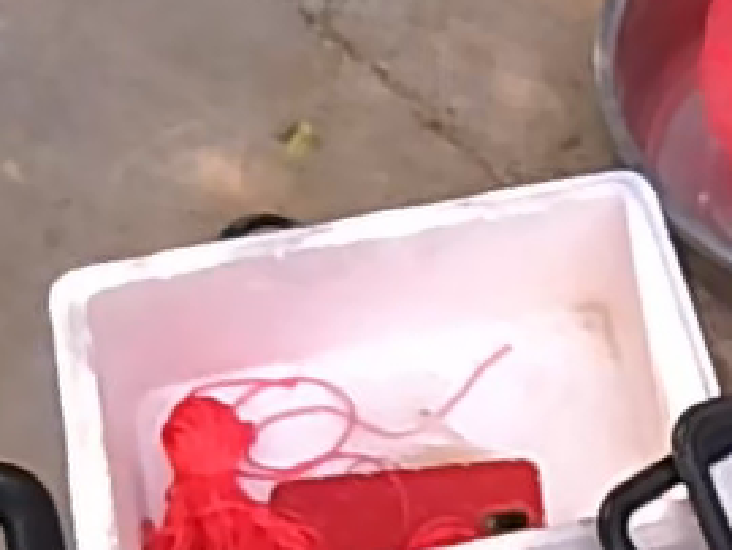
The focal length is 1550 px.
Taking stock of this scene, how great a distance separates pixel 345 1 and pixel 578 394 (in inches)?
14.05

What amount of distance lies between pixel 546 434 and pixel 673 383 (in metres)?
0.133

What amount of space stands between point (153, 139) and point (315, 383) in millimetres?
223

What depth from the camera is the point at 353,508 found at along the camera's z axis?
91.0cm

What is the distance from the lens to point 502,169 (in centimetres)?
105.5

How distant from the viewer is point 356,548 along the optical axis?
891mm

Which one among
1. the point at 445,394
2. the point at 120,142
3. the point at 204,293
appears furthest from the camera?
the point at 120,142

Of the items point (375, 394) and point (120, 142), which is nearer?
point (375, 394)

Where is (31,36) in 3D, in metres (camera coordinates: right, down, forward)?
(-0.234, -0.167, 1.119)

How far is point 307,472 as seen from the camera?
938mm

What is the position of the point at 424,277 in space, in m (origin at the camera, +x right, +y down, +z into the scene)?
(0.034, 0.002, 0.890)

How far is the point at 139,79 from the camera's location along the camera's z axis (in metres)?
1.090

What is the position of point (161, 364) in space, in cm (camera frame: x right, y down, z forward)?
(-11.4, 5.0, 87.7)

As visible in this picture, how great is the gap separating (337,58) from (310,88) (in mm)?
33

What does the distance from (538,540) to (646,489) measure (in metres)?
0.061

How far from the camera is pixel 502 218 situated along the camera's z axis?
34.56 inches

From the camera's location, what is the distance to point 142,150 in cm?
106.9

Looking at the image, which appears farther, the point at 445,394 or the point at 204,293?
the point at 445,394

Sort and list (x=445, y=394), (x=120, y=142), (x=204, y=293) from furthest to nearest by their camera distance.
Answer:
1. (x=120, y=142)
2. (x=445, y=394)
3. (x=204, y=293)

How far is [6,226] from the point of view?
1047 mm

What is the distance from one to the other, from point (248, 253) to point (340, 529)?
0.172 meters

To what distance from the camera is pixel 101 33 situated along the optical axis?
1113 mm
